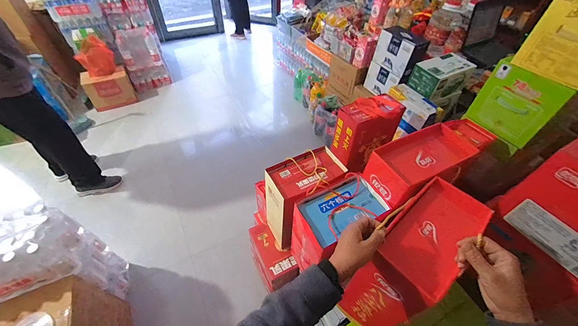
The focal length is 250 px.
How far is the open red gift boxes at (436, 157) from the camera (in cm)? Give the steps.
Endpoints: (371, 187), (491, 133)
True span ≈ 37.9 cm
Apparent span = √((491 - 371)² + (187 - 133)²) = 132 px
Depth = focal length × true span / apparent span = 250 × 37.9 / 132 = 71.8 cm
